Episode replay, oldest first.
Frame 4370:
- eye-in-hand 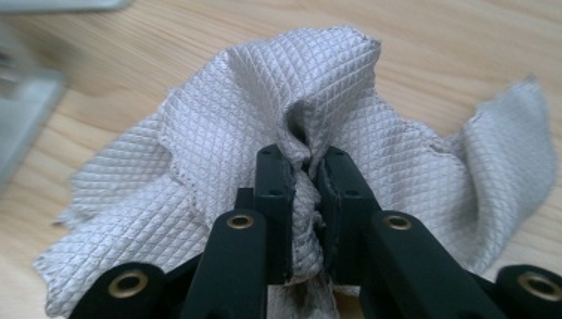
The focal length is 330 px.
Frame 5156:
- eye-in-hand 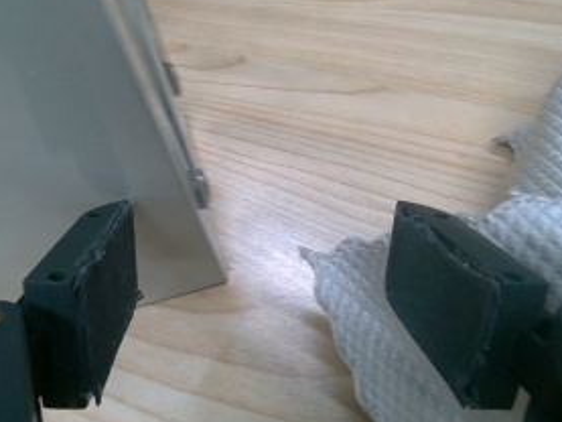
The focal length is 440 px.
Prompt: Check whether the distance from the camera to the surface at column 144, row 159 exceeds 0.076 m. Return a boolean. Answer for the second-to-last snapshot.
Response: true

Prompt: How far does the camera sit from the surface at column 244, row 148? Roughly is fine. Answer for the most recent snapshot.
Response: 0.17 m

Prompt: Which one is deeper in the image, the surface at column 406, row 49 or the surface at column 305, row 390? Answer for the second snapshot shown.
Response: the surface at column 406, row 49

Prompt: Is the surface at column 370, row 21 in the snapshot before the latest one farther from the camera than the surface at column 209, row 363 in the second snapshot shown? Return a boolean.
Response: true

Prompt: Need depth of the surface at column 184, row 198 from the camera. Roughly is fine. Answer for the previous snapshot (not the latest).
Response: 0.11 m

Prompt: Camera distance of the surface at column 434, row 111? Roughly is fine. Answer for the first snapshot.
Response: 0.15 m

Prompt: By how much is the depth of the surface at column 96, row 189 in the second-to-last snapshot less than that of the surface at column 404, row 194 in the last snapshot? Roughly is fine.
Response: 0.04 m

